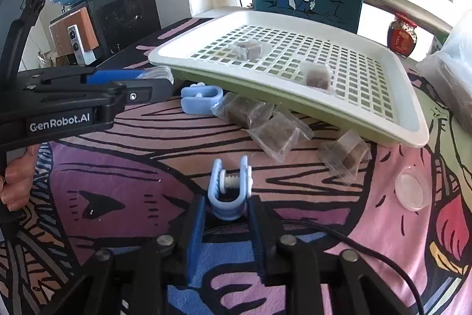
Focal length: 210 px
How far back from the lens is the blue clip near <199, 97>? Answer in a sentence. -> The scene depth at the blue clip near <199, 97> is 181 mm.
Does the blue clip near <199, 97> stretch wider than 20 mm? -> Yes.
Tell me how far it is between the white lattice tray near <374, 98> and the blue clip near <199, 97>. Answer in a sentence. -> The white lattice tray near <374, 98> and the blue clip near <199, 97> are 195 mm apart.
